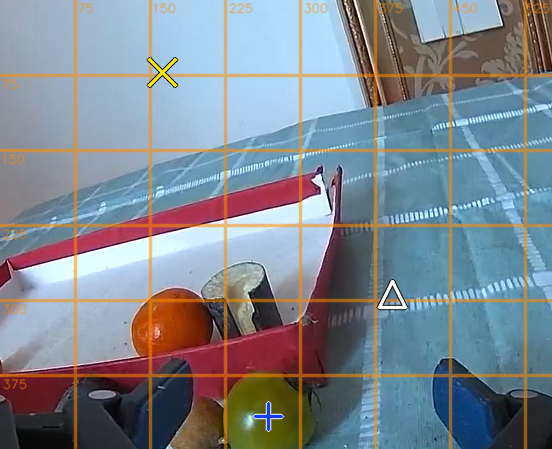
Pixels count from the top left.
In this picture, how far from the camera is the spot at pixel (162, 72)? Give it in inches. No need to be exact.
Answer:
Approximately 37 in.
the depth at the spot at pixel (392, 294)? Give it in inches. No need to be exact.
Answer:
Approximately 10 in.
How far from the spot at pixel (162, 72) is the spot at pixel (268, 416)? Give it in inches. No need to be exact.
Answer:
Approximately 34 in.
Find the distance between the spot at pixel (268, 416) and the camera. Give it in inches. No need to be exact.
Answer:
Approximately 7 in.
